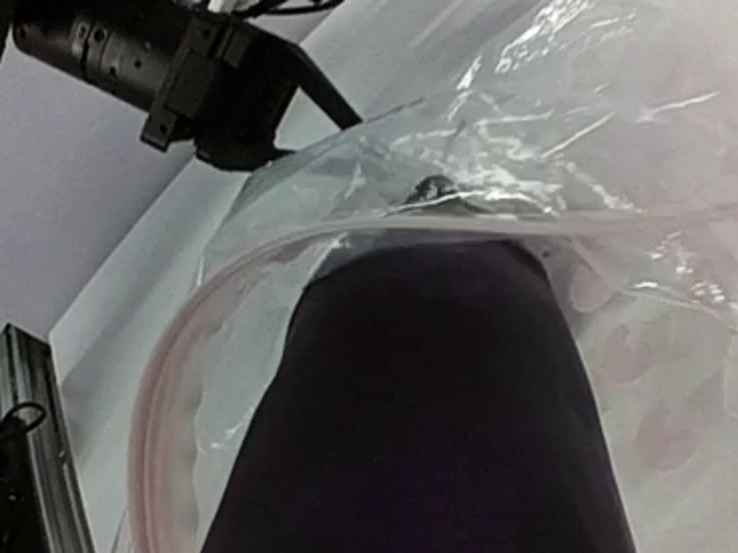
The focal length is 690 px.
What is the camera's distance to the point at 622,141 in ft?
1.036

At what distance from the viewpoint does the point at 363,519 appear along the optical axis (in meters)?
0.081

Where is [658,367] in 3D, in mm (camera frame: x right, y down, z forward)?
(116, 35, 257)

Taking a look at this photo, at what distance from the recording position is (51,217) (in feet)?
1.824

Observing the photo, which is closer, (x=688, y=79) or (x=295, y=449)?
(x=295, y=449)

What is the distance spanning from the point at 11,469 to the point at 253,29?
401 millimetres

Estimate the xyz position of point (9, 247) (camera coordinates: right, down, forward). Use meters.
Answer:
(-0.316, -0.030, 0.552)

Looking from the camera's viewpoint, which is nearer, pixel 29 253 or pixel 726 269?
pixel 726 269

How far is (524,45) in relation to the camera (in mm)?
396

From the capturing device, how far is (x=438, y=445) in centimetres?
9.1

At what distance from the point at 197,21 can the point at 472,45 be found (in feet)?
0.684

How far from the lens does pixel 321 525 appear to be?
0.269 ft

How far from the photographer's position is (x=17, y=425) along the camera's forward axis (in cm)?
50.9

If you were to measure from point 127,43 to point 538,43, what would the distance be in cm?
23.4

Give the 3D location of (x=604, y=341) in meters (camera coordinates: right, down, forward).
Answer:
(0.098, 0.027, 0.276)

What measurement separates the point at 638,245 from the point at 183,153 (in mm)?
423

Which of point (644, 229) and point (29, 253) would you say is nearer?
point (644, 229)

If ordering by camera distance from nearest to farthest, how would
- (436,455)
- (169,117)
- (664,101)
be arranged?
(436,455) < (169,117) < (664,101)

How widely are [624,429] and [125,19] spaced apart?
287 mm

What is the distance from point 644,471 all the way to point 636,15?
0.256m

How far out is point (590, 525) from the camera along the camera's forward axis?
87 millimetres

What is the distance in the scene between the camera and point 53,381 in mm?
551

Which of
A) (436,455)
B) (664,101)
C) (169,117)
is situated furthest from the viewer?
(664,101)
